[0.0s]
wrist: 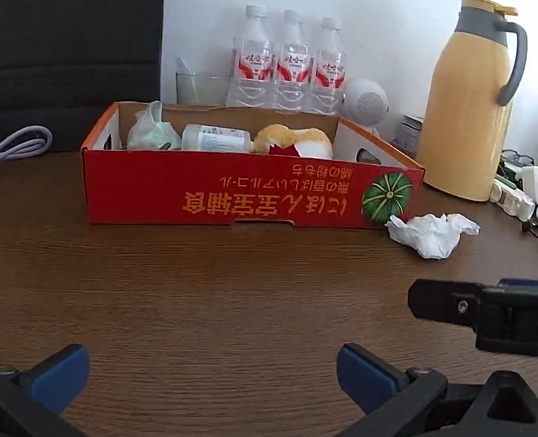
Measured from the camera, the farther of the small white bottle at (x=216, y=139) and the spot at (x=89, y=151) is the small white bottle at (x=216, y=139).
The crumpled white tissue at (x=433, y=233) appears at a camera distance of 0.350 meters.
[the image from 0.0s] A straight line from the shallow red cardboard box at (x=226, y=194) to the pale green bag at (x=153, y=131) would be 0.174 meters long.
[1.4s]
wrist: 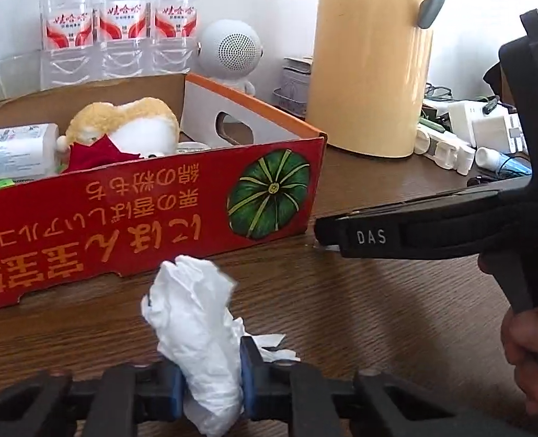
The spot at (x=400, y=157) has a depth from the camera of 0.446 meters.
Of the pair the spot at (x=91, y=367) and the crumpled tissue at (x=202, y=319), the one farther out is the spot at (x=91, y=367).
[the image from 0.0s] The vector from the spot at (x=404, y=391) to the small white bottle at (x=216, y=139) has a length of 0.414 meters.
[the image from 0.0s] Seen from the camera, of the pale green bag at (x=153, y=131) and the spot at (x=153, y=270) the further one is the pale green bag at (x=153, y=131).
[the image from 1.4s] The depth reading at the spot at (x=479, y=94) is 0.828 meters.
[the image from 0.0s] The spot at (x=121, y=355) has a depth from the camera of 0.199 meters.
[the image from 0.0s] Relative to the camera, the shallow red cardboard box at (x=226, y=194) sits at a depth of 0.338 meters.
